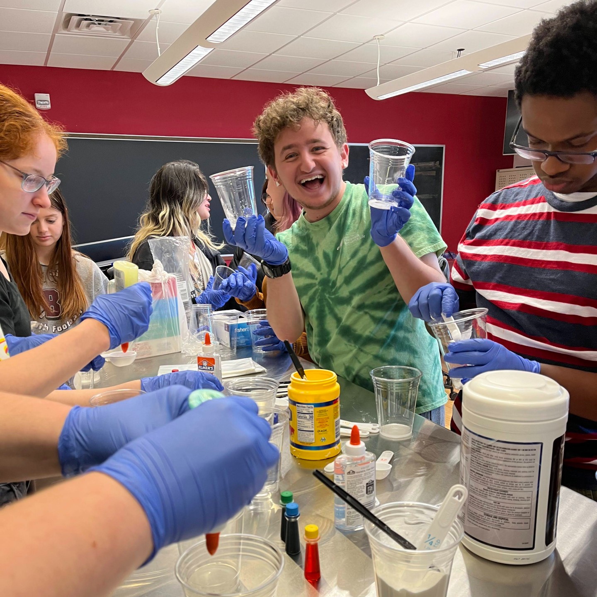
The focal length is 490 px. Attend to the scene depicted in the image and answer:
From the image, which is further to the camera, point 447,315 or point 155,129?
point 155,129

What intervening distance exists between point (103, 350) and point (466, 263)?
3.58ft

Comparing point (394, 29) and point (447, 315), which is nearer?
point (447, 315)

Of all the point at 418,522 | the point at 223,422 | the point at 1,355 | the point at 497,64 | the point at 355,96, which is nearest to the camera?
the point at 223,422

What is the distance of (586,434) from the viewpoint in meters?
1.23

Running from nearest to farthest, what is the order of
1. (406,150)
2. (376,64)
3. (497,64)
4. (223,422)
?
(223,422), (406,150), (497,64), (376,64)

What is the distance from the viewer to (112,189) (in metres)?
5.92

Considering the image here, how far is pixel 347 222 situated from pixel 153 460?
1439 mm

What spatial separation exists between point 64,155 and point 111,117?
0.77 m

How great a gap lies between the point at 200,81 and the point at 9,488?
20.3ft

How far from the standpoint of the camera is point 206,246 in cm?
400

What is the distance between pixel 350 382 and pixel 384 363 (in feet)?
0.45

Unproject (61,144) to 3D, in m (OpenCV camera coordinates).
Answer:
(-0.84, -0.55, 1.75)

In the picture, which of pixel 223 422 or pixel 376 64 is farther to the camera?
pixel 376 64

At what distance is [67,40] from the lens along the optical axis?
190 inches

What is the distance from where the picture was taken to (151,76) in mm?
4418

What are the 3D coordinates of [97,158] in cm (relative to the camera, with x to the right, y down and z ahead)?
(-238, -166, 584)

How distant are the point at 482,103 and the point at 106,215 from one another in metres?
6.15

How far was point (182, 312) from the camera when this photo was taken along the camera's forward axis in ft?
7.71

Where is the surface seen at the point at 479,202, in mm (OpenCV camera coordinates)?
(3077, -1629, 8422)

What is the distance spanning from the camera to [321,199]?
1.87 m

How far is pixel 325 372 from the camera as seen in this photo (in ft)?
4.08

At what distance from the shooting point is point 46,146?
1.41m
